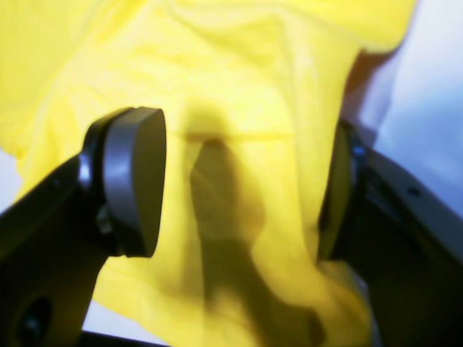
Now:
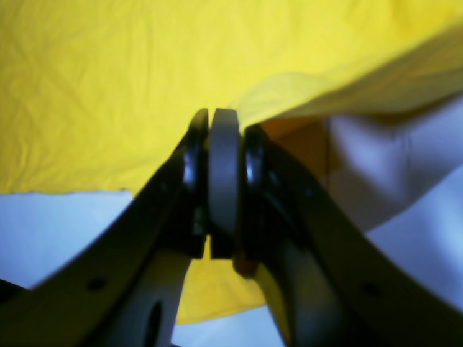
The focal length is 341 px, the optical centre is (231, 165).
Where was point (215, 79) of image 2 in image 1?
[47, 3]
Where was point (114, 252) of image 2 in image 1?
on the gripper
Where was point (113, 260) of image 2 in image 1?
on the gripper
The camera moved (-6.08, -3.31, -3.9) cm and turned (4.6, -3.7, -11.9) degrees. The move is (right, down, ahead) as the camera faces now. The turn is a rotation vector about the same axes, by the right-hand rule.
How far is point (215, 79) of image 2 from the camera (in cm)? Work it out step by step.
Same point in image 1: (47, 3)
Lens distortion: small
Corrected for the turn = (47, 3) rotated by (-4.6, 3.7, 11.9) degrees = (112, 10)
Parallax in x = 112 - 215 = -103 px
Pixels from centre = 112 - 231 = -119 px
Depth = (focal length × move right - pixels from centre × move ahead) / parallax = (341 × (-6.08) - (-119) × (-3.9)) / (-103) = (-2073.28 - 464.1) / (-103) = -2537.38 / (-103) = 24.6 cm
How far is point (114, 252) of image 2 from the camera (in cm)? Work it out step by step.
Same point in image 1: it moves with the camera, so can't triangulate
Depth by eye ≈ 6.5 cm
